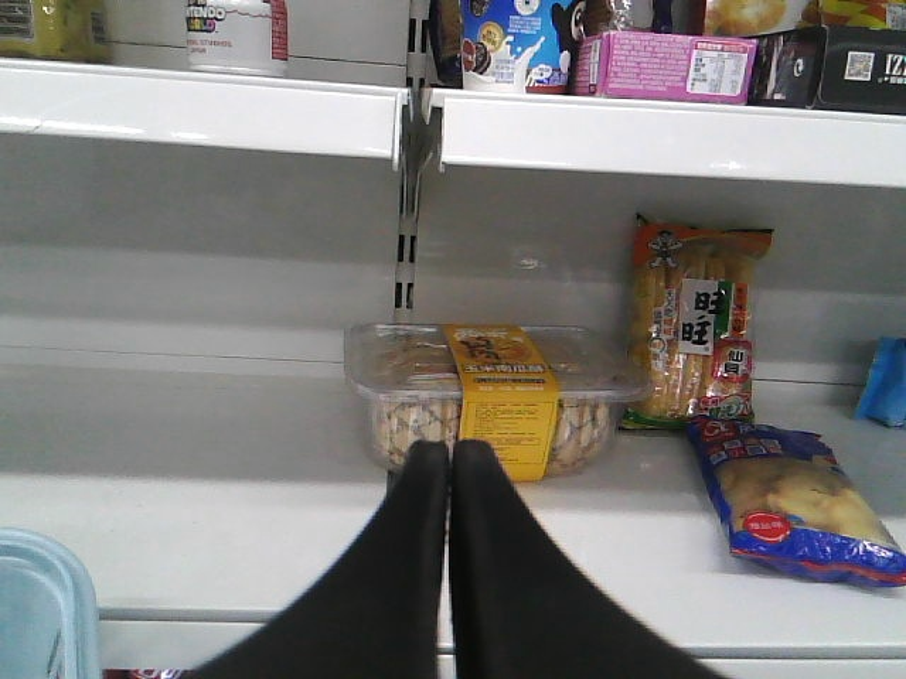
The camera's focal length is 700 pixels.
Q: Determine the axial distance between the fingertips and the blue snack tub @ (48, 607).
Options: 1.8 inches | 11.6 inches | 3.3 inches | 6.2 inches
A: 6.2 inches
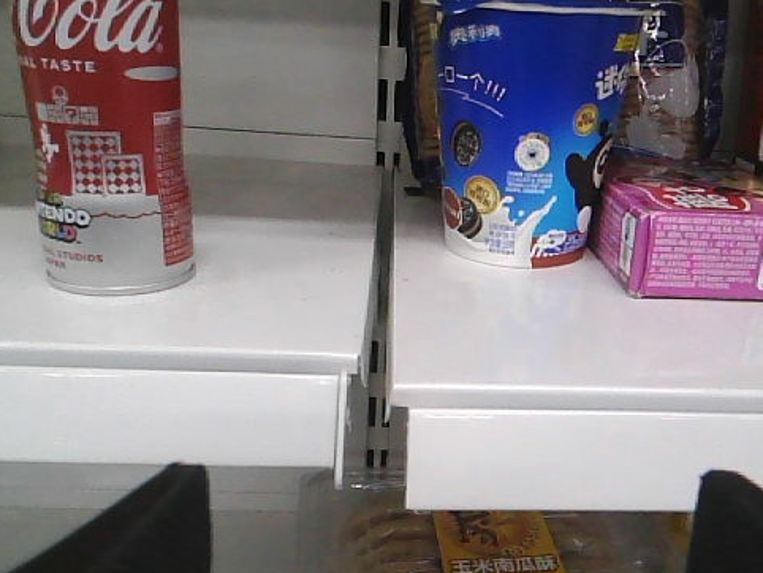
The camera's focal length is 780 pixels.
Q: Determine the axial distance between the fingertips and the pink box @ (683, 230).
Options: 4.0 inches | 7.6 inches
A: 7.6 inches
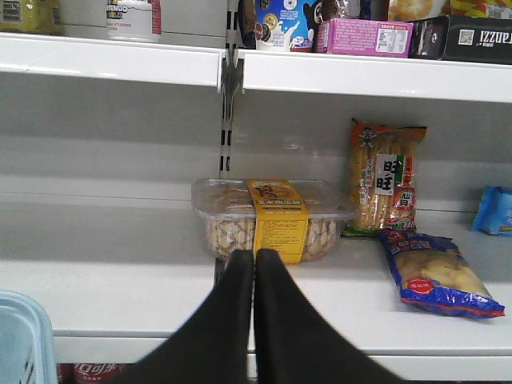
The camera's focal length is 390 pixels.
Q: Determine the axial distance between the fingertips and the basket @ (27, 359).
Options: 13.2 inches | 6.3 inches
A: 6.3 inches
